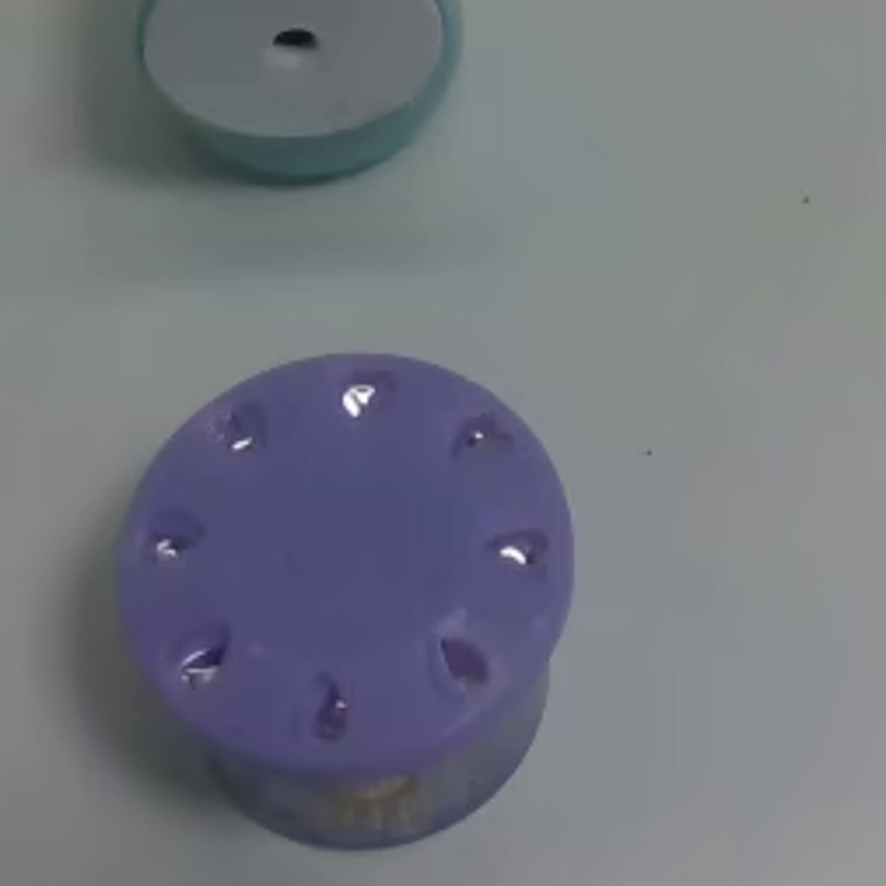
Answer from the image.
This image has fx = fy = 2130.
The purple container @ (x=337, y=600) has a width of 3 in.
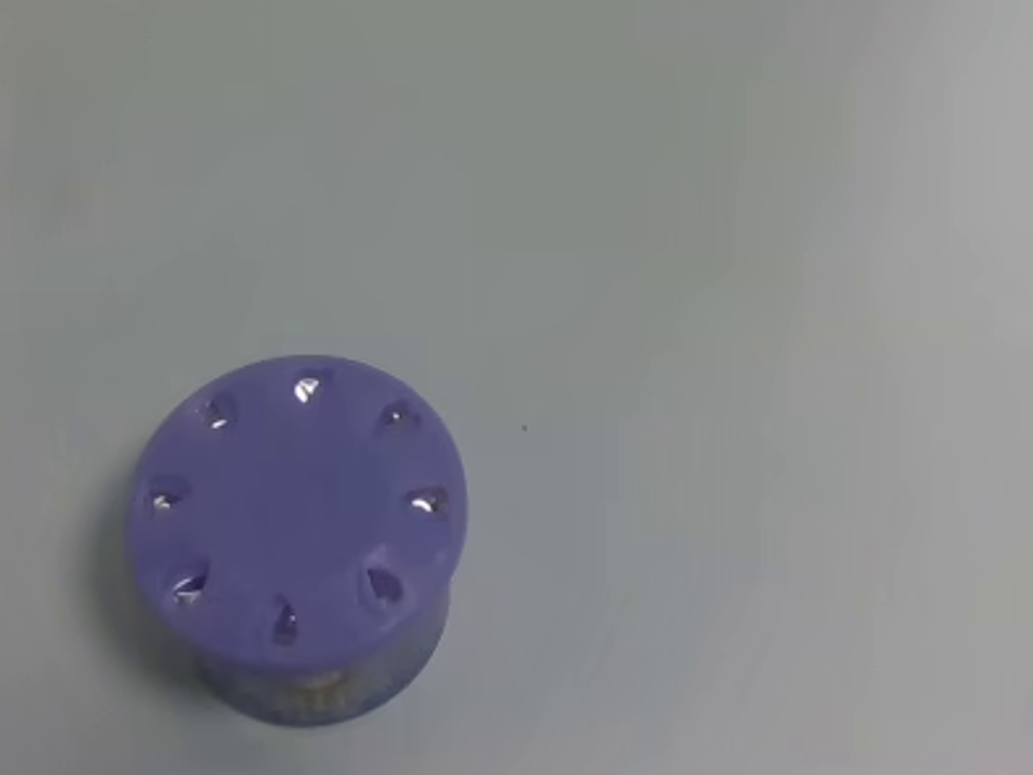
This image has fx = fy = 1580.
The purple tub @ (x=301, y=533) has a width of 3 in.
